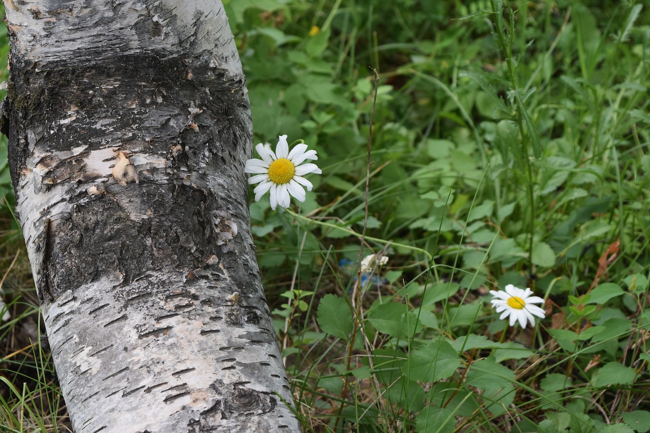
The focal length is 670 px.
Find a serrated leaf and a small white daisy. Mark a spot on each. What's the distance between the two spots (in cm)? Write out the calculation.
Serrated leaf: pixel (492, 384), depth ≈ 40.3 cm
Small white daisy: pixel (281, 172), depth ≈ 44.7 cm
Offset in the image plane ≈ 18.5 cm
Depth offset = 44.7 − 40.3 = 4.4 cm
Straight-line distance = √(offset in the image plane² + depth offset²) = √(18.5² + 4.4²) = 19.0 cm
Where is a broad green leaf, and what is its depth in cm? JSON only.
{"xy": [431, 362], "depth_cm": 38.3}
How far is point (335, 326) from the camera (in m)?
0.43
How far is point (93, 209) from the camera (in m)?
0.39
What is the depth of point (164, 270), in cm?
37.9
